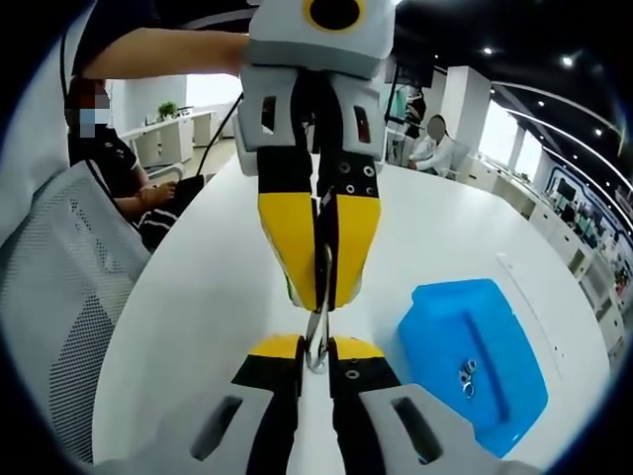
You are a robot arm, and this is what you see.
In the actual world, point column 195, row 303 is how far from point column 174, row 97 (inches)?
205.6
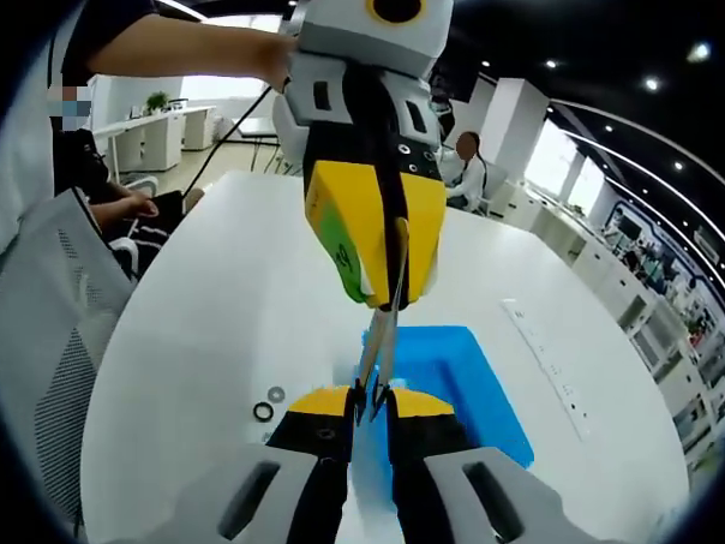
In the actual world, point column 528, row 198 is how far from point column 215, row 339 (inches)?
133.3
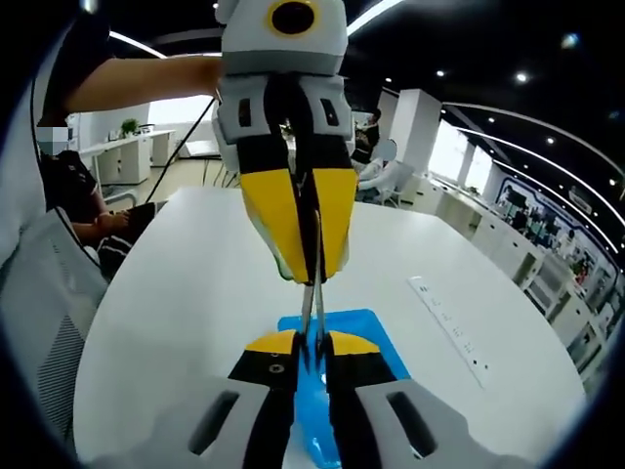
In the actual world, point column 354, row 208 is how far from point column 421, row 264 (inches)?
13.0
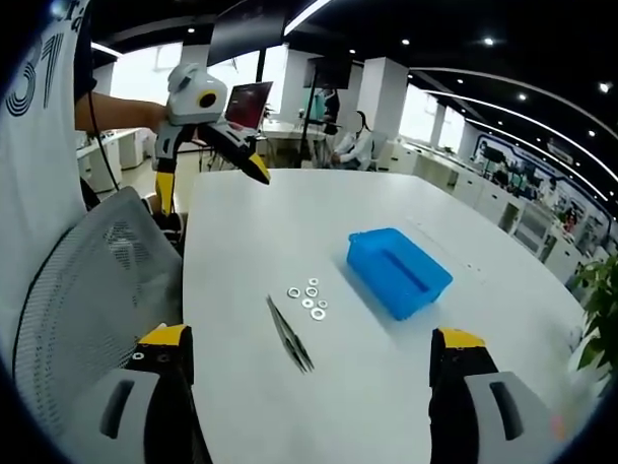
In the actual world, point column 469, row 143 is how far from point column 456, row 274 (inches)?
280.1
